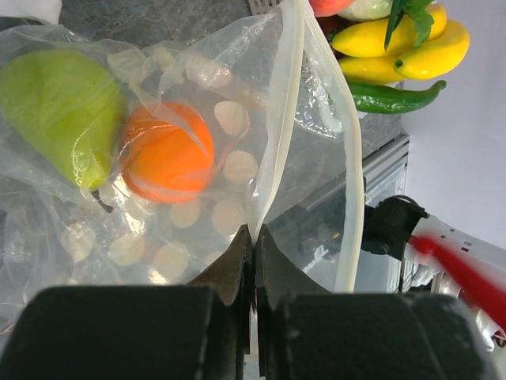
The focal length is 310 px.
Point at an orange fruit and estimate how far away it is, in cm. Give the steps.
Location: (166, 168)
Opposite edges: (164, 202), (170, 102)
Span in pixels = sqrt((170 - 164)**2 + (202 - 102)**2) = 100 px
True span ~ 7.1 cm
Depth = focal length * true span / span in pixels = 310 * 7.1 / 100 = 22.0 cm
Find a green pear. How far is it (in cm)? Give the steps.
Location: (62, 100)
Opposite edges: (32, 146), (104, 68)
Span in pixels = sqrt((104 - 32)**2 + (146 - 68)**2) = 106 px
True span ~ 7.0 cm
Depth = focal length * true span / span in pixels = 310 * 7.0 / 106 = 20.5 cm
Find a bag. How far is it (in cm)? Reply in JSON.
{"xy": [139, 154], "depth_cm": 20.8}
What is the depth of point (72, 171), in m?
0.200
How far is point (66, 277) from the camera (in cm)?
26.6
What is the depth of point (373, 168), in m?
0.640
